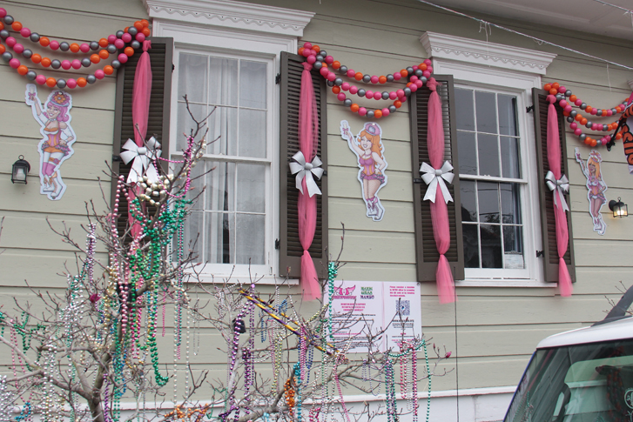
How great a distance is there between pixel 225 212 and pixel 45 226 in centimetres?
146

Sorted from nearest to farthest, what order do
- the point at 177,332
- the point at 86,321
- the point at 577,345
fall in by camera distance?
1. the point at 577,345
2. the point at 177,332
3. the point at 86,321

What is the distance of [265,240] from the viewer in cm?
516

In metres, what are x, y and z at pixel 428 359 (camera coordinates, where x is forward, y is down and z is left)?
(5.39, 1.40, -1.06)

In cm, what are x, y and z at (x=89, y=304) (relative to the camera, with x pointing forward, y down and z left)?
(350, 58, 139)

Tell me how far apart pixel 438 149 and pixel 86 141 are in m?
3.24

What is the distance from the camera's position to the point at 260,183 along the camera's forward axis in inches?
208

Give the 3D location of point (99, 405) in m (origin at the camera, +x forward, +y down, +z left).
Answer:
(2.71, 0.92, 1.03)

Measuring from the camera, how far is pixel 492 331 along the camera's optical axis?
564cm

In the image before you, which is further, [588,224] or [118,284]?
[588,224]

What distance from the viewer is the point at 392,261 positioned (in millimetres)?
5432

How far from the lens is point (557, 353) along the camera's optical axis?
2625 millimetres

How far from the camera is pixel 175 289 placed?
9.40 feet

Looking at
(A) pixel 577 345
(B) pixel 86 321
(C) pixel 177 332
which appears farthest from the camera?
(B) pixel 86 321

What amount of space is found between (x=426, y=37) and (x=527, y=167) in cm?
177

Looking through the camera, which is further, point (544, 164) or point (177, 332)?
point (544, 164)

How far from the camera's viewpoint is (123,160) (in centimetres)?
472

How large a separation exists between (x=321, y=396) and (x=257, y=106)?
8.84 ft

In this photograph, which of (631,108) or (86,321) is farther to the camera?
(631,108)

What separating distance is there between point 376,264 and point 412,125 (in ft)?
4.80

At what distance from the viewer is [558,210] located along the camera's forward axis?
19.5 ft

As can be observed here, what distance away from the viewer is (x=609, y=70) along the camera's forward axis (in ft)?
22.2

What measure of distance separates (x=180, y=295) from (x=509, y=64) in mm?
4614
